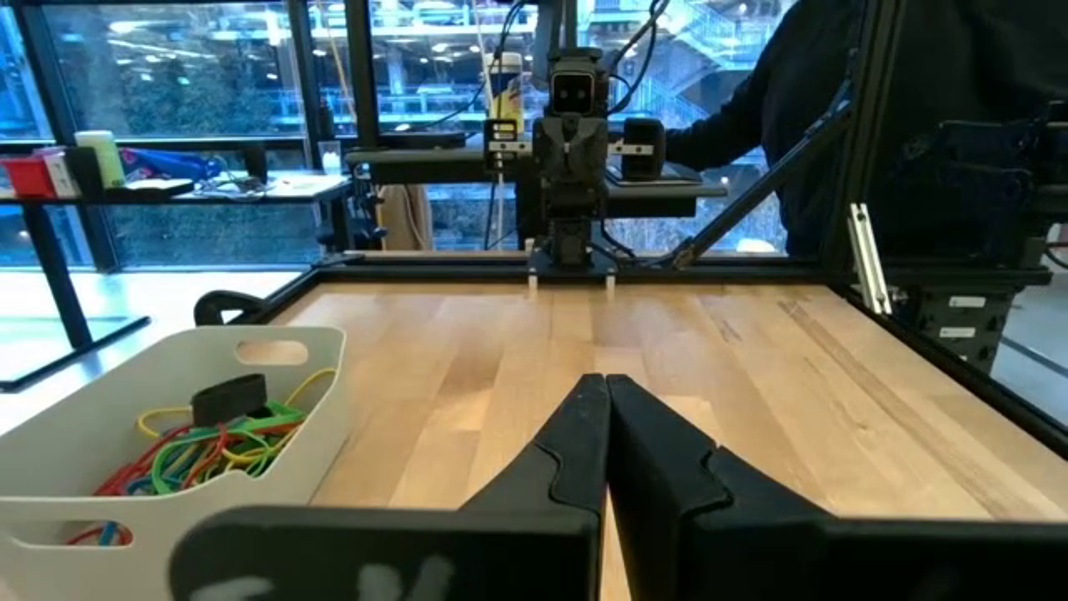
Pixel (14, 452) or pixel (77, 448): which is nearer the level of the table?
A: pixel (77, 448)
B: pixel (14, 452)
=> A
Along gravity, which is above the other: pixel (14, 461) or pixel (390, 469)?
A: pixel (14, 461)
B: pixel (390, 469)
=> A
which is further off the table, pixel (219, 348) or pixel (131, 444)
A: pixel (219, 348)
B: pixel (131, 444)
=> A
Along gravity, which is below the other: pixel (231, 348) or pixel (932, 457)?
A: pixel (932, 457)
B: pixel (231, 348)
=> A
